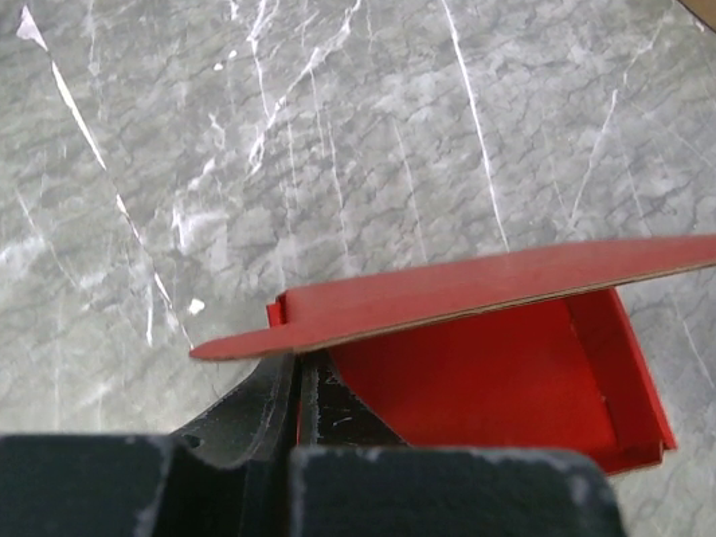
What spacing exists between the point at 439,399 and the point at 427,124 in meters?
0.134

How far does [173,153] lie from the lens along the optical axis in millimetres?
232

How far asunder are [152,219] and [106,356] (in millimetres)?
60

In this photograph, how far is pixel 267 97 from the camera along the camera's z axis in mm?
252

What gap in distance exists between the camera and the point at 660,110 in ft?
0.959

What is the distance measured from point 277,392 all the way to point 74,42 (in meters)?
0.230

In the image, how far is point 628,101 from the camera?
29.1 cm

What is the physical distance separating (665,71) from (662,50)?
16mm

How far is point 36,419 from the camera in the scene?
0.183 meters

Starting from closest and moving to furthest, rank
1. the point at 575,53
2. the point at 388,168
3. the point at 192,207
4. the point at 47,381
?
the point at 47,381 → the point at 192,207 → the point at 388,168 → the point at 575,53

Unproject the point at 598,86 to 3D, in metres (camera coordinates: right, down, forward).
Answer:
(0.128, -0.097, 0.291)

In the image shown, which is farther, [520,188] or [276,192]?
[520,188]

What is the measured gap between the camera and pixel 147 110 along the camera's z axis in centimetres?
23.8

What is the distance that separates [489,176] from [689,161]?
11.3 centimetres

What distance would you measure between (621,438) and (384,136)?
166 mm

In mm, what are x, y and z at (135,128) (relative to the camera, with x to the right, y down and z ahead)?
(-101, -63, 234)

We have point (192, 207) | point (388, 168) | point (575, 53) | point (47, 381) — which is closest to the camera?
point (47, 381)

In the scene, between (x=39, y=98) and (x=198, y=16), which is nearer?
(x=39, y=98)

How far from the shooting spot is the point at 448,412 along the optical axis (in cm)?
20.7

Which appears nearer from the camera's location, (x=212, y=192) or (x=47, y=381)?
(x=47, y=381)

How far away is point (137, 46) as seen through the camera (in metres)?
0.250

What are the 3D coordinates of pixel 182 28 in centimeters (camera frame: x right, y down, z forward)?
(-8.7, -11.9, 25.8)

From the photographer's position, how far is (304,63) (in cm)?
26.3
